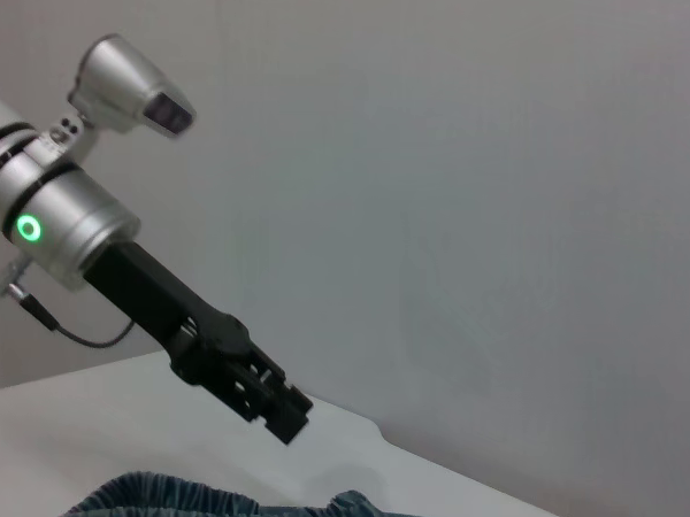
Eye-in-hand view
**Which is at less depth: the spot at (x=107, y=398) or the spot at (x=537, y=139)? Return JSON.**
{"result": "spot at (x=537, y=139)"}

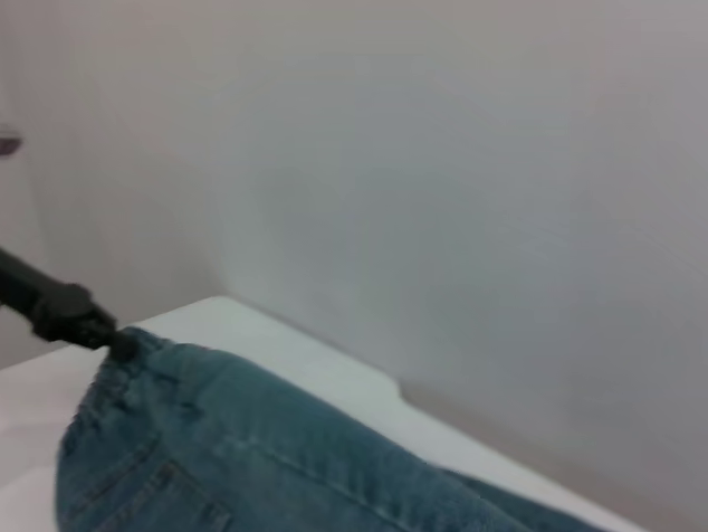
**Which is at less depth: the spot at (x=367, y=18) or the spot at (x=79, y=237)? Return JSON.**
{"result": "spot at (x=367, y=18)"}

